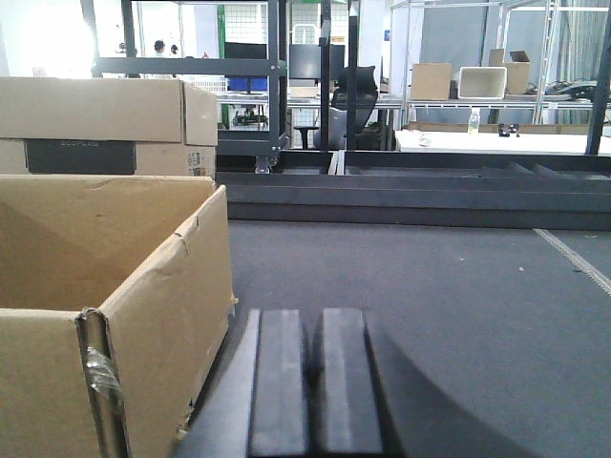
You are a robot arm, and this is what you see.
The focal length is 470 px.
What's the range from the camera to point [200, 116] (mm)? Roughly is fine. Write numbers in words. One thousand one hundred sixty-eight millimetres
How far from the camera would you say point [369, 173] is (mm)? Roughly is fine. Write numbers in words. One thousand eight hundred twenty-nine millimetres
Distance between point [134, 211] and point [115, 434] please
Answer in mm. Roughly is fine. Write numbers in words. Three hundred thirty-four millimetres
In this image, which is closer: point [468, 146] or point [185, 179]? Point [185, 179]
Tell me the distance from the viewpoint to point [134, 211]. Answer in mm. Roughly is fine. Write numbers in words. Five hundred ninety-three millimetres
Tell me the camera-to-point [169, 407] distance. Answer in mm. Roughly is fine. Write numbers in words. Three hundred ninety-six millimetres
